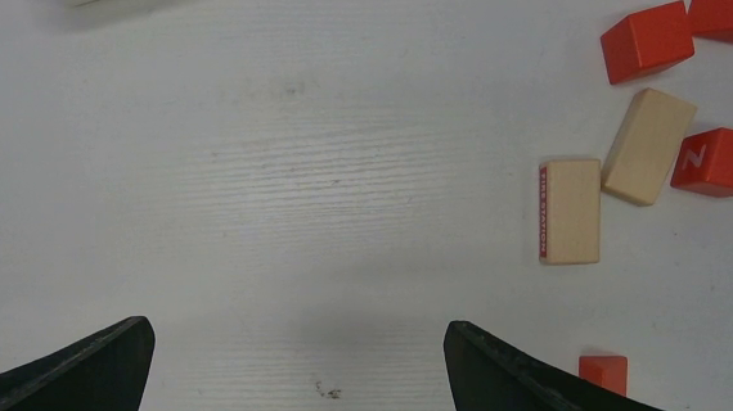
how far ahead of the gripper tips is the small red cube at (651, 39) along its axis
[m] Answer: Around 0.179 metres to go.
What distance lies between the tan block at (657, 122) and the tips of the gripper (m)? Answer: The fingertips are 0.254 metres from the tan block at (657, 122).
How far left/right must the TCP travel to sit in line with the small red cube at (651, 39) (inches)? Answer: Just about 7.1 inches right.
